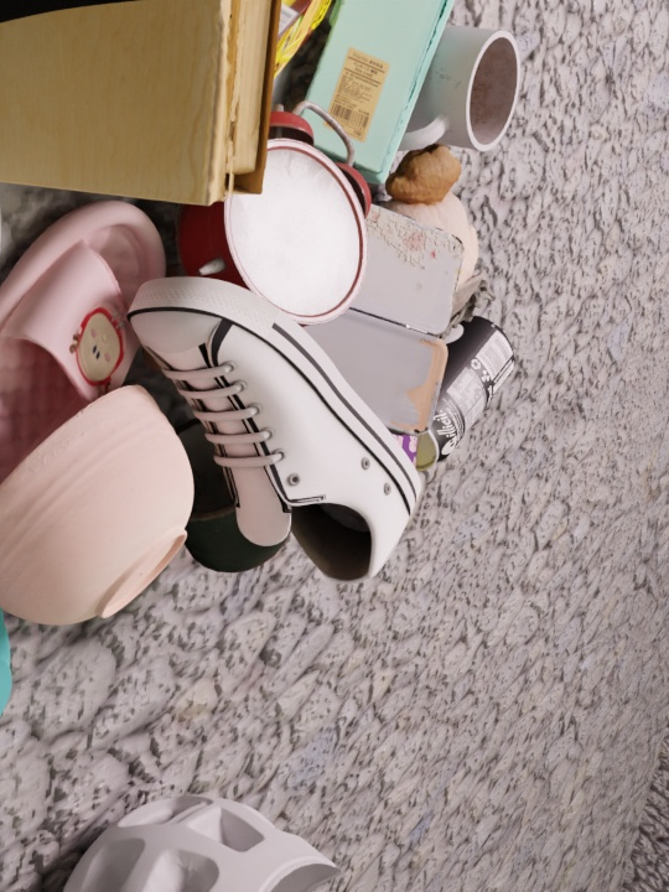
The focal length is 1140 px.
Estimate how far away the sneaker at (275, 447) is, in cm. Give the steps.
Edges: (142, 285), (381, 569)
True size across the view ≈ 22.0 cm
Apparent size = √((381 - 142)² + (569 - 285)²) = 371 px
Distance = focal length × true size / apparent size = 1140 × 22.0 / 371 = 67.6 cm
